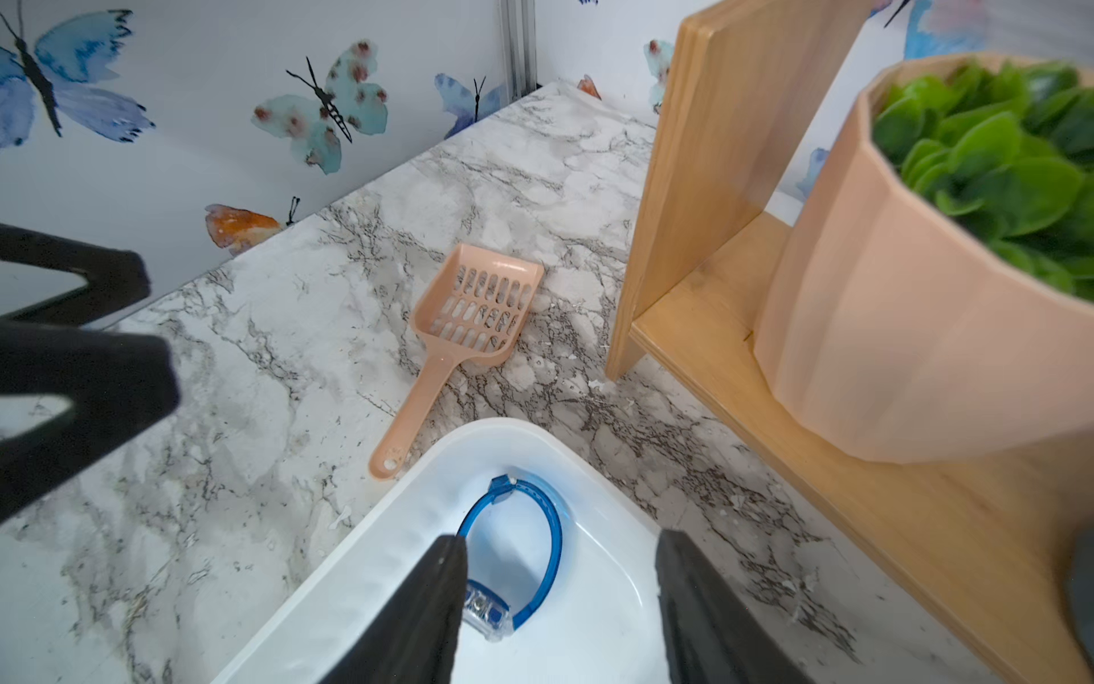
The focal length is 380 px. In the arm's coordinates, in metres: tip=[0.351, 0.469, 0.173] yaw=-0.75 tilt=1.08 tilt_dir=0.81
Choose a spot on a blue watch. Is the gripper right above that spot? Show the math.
Blue watch: at (494, 618)
Where the gripper would land: (546, 596)
Gap right in the image ≈ -0.026 m
Gap up in the image ≈ -0.010 m
Image right, in the arm's axes = (cos(yaw), sin(yaw)) = (cos(-0.75), sin(-0.75)) = (0.732, -0.682)
Image up, in the arm's axes = (-sin(yaw), cos(yaw)) = (0.682, 0.732)
Move = gap right × image right + gap up × image up = -0.026 × (0.732, -0.682) + (-0.010) × (0.682, 0.732) = (-0.026, 0.010) m
Target = tip + move = (0.351, 0.469) + (-0.026, 0.010) = (0.325, 0.479) m
Distance to move = √((-0.026)² + 0.010²) = 0.028 m
Lined up (within 0.02 m)? 0.028 ≥ 0.02, so no
